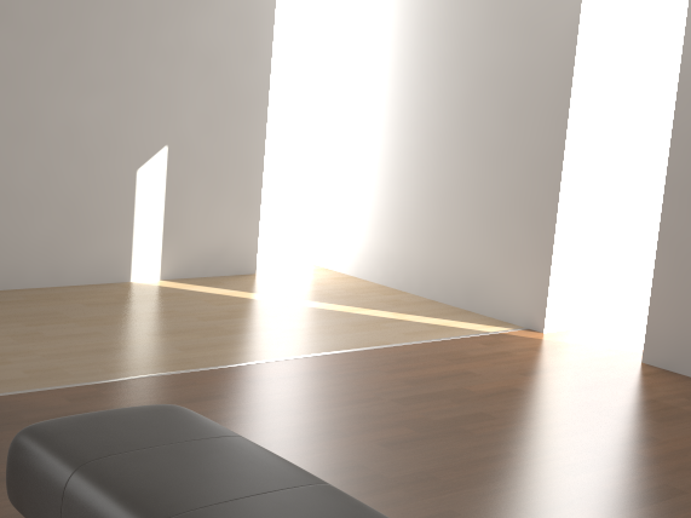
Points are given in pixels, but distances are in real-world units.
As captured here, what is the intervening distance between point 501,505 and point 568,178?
10.4 ft

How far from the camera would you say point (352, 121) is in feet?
26.5

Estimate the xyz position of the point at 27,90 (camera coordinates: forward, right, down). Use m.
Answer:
(6.48, -1.96, -1.04)

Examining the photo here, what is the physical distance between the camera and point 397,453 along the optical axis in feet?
14.4

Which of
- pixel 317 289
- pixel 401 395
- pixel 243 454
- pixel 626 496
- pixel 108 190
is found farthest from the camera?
pixel 317 289

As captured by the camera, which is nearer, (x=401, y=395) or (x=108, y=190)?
(x=401, y=395)

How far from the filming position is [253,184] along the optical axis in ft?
25.4

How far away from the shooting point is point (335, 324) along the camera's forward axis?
21.4 feet

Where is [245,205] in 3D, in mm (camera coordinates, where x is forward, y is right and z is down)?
(7729, -728, -390)

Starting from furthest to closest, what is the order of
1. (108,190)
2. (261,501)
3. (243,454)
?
1. (108,190)
2. (243,454)
3. (261,501)

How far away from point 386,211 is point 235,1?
1846 mm

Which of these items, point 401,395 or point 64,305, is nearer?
point 401,395

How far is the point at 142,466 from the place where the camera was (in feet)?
9.96

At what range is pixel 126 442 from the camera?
10.5ft

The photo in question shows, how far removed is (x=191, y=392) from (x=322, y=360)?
3.21ft

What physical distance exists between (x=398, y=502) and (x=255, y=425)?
2.94 feet

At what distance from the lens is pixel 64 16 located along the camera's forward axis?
6.55 meters

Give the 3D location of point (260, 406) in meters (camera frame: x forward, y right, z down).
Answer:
(4.82, -0.38, 0.66)

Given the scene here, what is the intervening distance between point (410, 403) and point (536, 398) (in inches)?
27.1

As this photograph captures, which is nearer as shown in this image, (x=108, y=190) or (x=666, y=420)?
(x=666, y=420)

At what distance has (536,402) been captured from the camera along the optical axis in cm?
529

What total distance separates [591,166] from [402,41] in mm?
1694

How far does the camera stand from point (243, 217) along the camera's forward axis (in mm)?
7740
